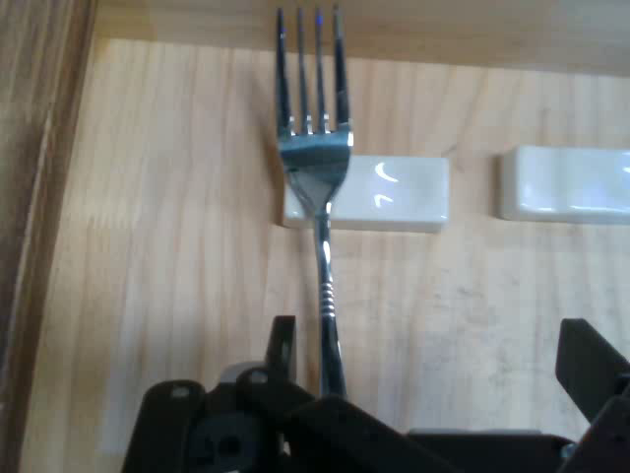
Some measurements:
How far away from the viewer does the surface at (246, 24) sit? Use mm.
The surface at (246, 24) is at a depth of 282 mm.
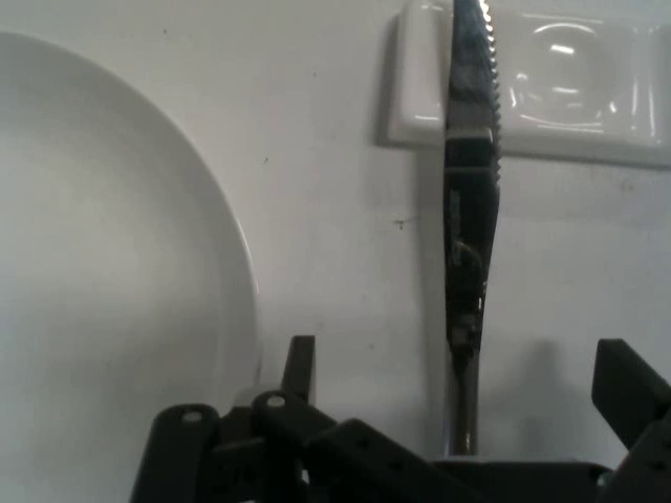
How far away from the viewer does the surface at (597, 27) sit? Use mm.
The surface at (597, 27) is at a depth of 199 mm.
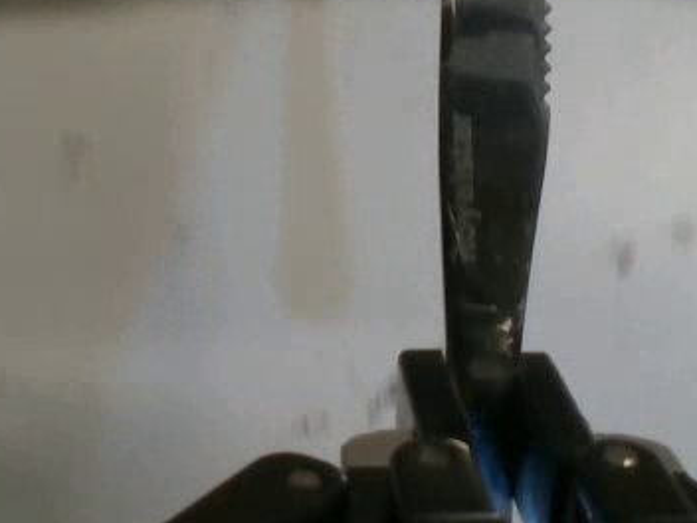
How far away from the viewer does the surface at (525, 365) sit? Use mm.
The surface at (525, 365) is at a depth of 180 mm.
